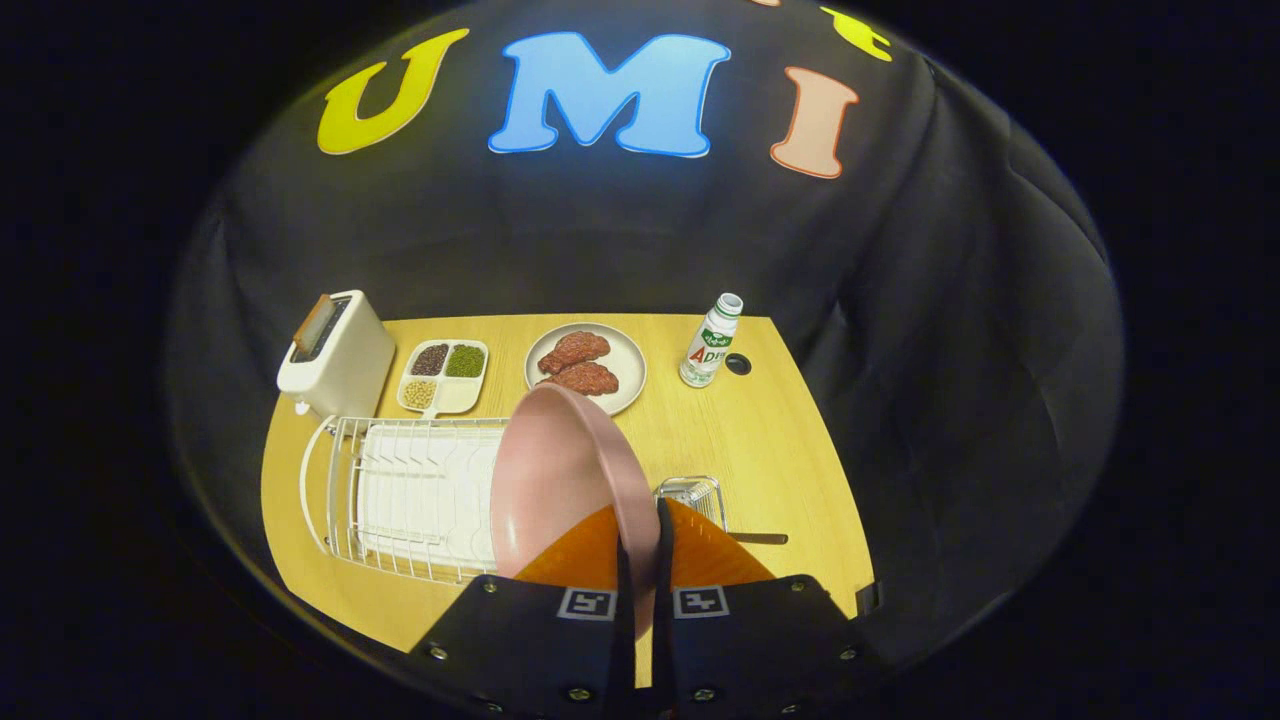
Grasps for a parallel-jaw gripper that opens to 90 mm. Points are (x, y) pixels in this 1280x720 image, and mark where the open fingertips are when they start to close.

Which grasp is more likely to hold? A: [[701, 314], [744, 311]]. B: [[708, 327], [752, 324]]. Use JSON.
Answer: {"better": "A", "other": "slips"}

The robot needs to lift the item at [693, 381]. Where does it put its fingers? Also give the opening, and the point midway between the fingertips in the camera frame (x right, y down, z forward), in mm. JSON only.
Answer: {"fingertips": [[704, 308], [742, 325]], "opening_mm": 61, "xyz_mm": [104, -93, 455]}

